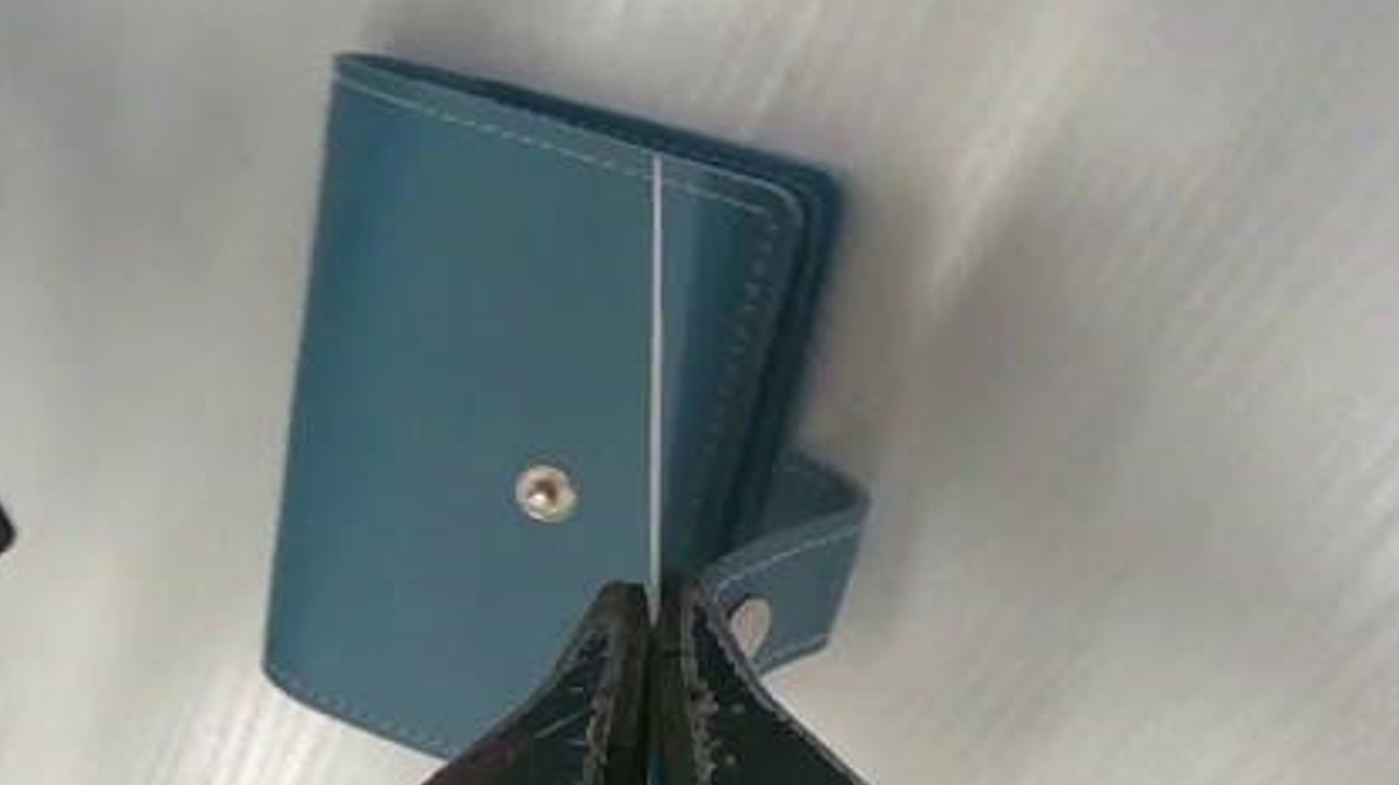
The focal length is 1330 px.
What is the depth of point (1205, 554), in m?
0.178
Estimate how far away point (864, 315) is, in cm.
18.6
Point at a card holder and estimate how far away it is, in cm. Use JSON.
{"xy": [470, 443], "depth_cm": 19.4}
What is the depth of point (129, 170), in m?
0.227
